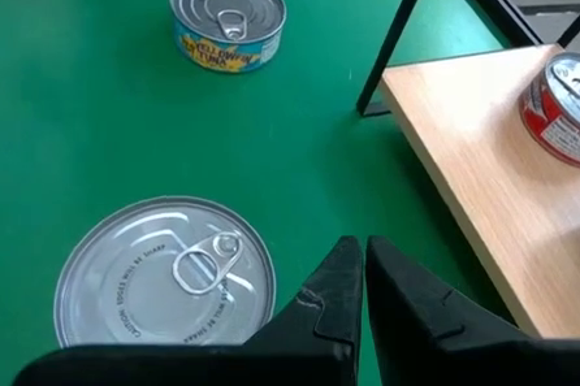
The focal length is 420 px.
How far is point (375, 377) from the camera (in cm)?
23.8
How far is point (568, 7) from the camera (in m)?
2.250
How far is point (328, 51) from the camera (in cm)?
36.6
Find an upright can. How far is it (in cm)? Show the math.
Location: (167, 278)
Edges: (61, 272), (273, 270)
Size in pixels = sqrt((273 - 61)^2 + (272 - 270)^2) = 212 px
Physical size: about 8.5 cm
Depth = focal length * physical size / size in pixels = 420 * 8.5 / 212 = 16.8 cm
